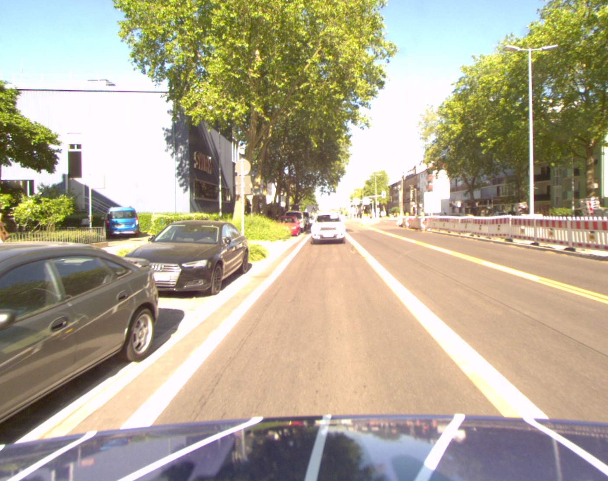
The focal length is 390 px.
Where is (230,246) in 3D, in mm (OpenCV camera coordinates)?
(-1675, 129, 9362)

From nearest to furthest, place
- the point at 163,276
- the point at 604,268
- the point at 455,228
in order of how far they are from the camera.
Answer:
the point at 163,276, the point at 604,268, the point at 455,228

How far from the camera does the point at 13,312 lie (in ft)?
11.3

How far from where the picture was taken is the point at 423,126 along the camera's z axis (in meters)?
57.6

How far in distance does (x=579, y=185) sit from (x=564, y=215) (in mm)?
18277

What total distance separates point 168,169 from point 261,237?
17180 millimetres

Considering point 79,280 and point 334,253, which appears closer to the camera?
point 79,280

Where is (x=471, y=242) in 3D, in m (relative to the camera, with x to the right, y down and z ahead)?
(8.41, 0.08, 19.03)

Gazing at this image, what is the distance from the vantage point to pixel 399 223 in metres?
43.9

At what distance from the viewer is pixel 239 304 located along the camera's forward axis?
7.85 metres

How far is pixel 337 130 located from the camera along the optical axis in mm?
21934

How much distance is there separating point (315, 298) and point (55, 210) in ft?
38.6

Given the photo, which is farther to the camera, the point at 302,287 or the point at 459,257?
the point at 459,257

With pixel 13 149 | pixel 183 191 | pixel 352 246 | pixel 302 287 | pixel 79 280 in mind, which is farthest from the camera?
pixel 183 191

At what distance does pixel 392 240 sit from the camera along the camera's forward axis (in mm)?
22147

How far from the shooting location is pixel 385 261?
13.0 m

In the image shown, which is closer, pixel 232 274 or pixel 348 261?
pixel 232 274

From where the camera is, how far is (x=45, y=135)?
1451 cm

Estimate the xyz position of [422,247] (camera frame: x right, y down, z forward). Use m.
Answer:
(5.42, 0.30, 17.40)

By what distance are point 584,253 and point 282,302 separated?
10.3 metres

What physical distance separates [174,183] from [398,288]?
3024cm

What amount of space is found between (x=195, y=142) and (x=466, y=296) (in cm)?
3328

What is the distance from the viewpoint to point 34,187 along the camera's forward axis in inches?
1362
